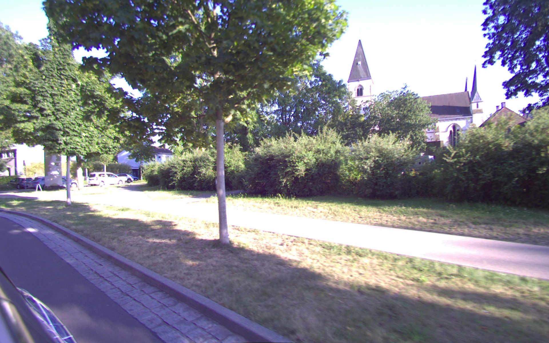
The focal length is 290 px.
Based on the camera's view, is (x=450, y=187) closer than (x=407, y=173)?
Yes

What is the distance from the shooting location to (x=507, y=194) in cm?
720

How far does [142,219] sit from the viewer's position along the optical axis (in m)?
8.76

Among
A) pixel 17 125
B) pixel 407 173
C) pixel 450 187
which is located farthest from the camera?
pixel 17 125

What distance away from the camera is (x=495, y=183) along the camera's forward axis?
25.4 ft

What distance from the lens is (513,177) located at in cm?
686

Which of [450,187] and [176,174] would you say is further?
[176,174]

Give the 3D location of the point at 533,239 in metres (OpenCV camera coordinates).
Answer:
(4.66, 1.19, 5.06)

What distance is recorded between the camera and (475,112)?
69394 millimetres

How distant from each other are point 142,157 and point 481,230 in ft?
144

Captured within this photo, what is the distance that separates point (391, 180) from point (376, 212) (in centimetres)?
188

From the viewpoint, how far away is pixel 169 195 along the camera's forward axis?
17.4 meters

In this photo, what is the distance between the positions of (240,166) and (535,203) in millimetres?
12453

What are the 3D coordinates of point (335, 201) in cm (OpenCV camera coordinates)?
(231, 107, 1010)

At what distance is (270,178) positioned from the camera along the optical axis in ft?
38.6

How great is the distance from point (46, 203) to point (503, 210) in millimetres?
19649

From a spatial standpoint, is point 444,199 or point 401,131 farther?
point 401,131

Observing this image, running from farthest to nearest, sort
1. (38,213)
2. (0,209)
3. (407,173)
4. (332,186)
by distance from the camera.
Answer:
(0,209) → (38,213) → (332,186) → (407,173)

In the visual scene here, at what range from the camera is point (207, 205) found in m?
12.4

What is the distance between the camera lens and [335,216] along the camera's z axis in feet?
26.6

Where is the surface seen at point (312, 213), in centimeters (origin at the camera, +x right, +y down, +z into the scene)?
(128, 126, 868)

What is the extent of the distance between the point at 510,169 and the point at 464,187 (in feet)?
3.57

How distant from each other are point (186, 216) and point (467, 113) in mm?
82926
